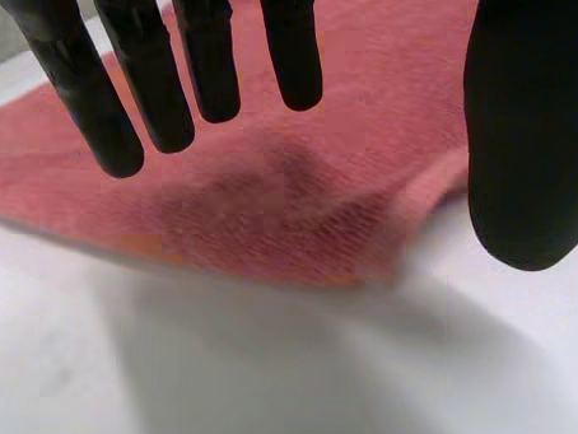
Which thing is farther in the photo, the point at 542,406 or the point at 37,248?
the point at 37,248

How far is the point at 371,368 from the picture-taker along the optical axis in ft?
0.485

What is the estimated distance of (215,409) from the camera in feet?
0.487

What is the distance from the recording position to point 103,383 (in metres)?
0.166

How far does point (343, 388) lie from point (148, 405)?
61 millimetres

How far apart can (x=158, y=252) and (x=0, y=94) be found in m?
0.394

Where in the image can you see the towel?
(259, 187)

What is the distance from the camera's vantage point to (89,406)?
0.160 meters

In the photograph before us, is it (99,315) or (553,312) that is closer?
(553,312)

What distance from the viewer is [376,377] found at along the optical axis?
0.478 ft

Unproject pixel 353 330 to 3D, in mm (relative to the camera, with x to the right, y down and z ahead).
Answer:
(20, 36, 158)

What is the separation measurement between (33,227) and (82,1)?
0.503 metres

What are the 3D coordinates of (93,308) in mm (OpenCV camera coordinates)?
(-77, 36, 195)

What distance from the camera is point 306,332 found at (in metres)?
0.162

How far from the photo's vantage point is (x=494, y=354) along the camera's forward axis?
0.144m

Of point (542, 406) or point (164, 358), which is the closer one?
point (542, 406)

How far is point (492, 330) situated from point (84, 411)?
0.428ft

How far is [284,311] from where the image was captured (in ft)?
0.558
